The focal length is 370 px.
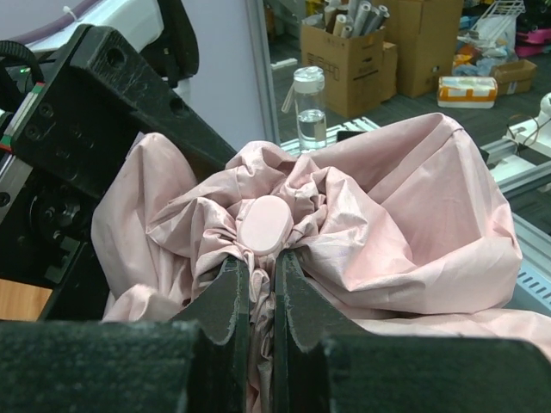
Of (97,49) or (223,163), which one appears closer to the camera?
(97,49)

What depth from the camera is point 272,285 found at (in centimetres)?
10.9

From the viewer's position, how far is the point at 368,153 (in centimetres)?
18.1

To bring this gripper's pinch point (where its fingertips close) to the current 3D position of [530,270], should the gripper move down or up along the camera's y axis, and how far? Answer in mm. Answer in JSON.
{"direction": "down", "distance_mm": 82}

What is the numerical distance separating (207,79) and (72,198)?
0.66 meters

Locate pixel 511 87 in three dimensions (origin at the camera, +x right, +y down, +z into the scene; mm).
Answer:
(1799, -908, 2858)

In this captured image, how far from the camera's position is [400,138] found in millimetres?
174

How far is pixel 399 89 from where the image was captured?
2997mm

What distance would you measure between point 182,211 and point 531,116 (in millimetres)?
3064

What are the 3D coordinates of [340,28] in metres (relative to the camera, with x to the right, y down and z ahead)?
(0.435, -1.196, 2.513)

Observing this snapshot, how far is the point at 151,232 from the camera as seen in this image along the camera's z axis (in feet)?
0.50

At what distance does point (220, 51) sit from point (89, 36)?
0.65 meters

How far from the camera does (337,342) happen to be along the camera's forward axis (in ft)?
0.11

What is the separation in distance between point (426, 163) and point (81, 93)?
5.83 inches

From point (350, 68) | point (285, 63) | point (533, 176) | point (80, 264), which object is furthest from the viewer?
point (285, 63)

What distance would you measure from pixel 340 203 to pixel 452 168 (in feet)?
0.18

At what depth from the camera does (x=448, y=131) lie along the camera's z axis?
16.3cm

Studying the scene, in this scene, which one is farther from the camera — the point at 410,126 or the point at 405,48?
the point at 405,48

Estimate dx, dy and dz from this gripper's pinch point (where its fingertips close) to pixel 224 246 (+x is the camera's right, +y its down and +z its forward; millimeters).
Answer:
(-13, -5, -22)

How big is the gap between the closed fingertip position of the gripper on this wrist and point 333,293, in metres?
0.03

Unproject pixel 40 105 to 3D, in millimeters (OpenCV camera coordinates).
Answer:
(-85, -37, 132)

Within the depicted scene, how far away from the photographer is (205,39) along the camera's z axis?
71.5 cm

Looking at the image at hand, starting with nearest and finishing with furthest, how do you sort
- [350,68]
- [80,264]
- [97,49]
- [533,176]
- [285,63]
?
[97,49], [80,264], [533,176], [350,68], [285,63]

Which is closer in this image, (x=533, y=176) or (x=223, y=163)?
(x=223, y=163)

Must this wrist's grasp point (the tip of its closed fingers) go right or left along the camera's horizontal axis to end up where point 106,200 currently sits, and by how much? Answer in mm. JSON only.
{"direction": "left", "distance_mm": 65}

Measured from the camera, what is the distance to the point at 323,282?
5.32 inches

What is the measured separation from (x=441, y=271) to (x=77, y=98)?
15.4 cm
